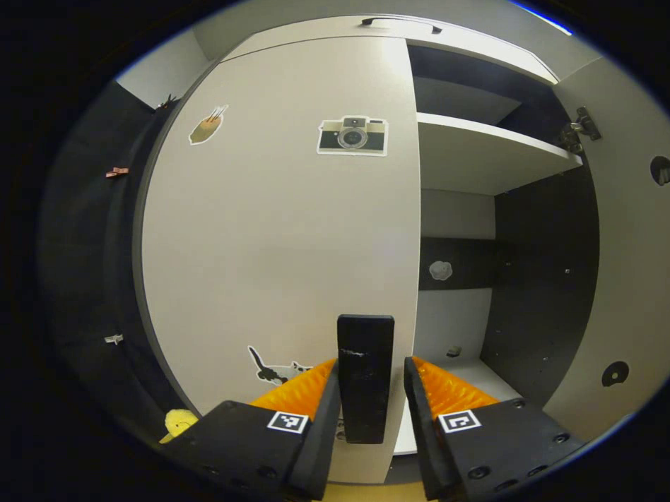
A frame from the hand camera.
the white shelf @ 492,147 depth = 19.2 cm
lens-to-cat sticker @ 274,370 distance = 15.2 cm
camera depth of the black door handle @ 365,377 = 10.9 cm
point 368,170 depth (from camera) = 14.3 cm
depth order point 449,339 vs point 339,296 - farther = point 449,339
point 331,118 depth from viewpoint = 14.7 cm
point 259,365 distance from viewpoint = 15.4 cm
